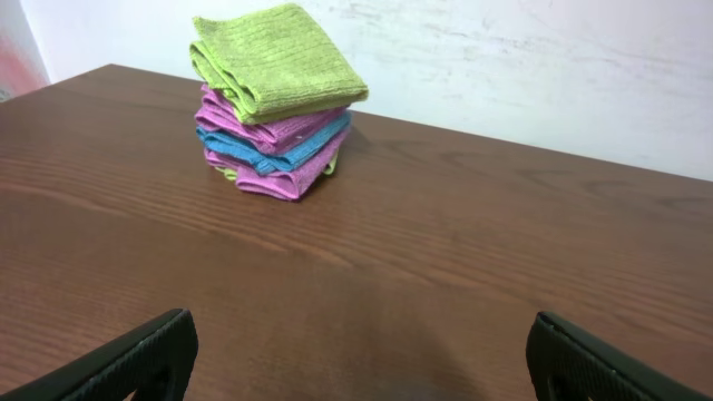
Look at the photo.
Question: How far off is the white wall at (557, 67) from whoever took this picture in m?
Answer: About 0.554 m.

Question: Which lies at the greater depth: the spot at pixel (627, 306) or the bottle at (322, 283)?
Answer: No bottle in this image.

